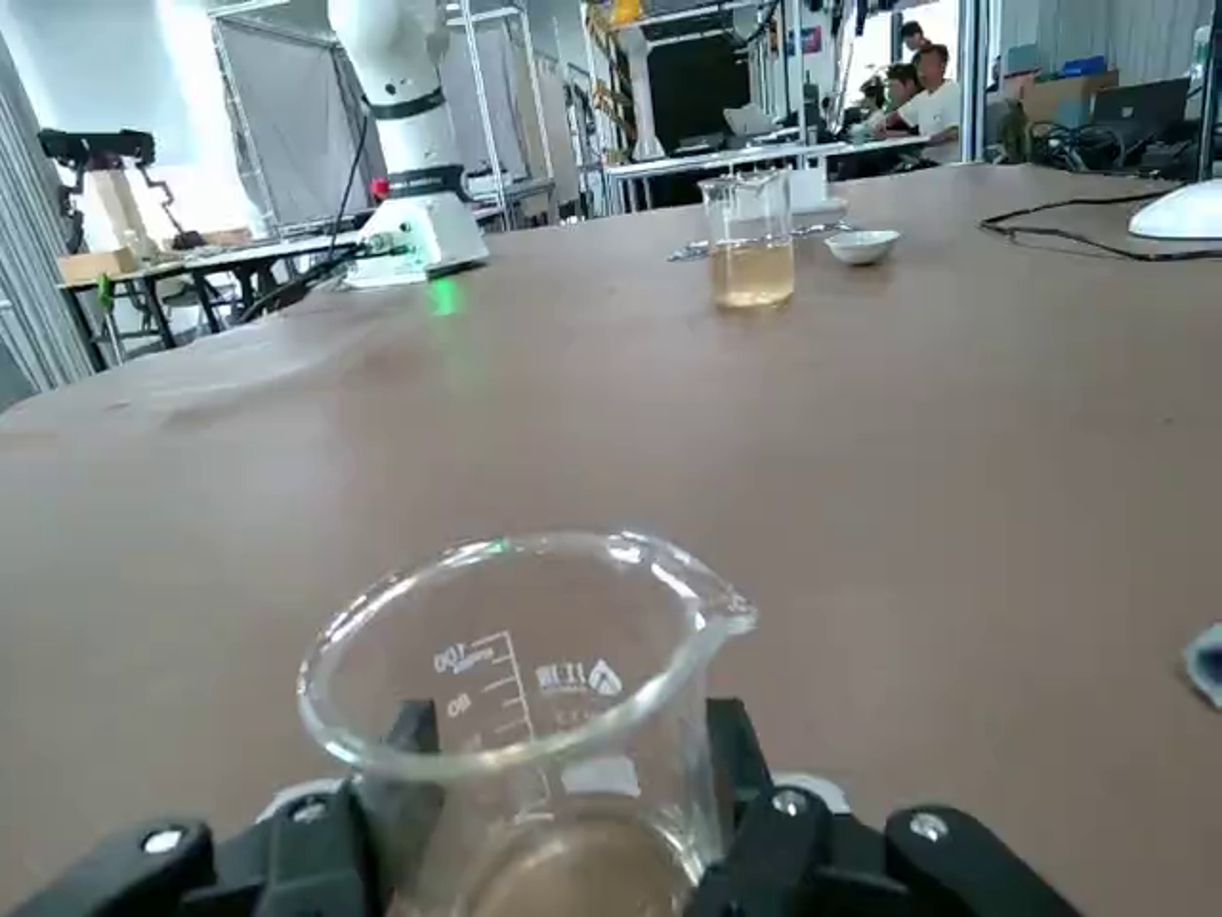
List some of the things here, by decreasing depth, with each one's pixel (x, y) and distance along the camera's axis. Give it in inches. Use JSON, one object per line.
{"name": "cardboard box", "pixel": [88, 266], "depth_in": 111.9}
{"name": "black laptop", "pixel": [1140, 113], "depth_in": 51.5}
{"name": "black cable", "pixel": [995, 226], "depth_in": 31.0}
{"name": "small white bowl", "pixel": [848, 247], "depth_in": 27.2}

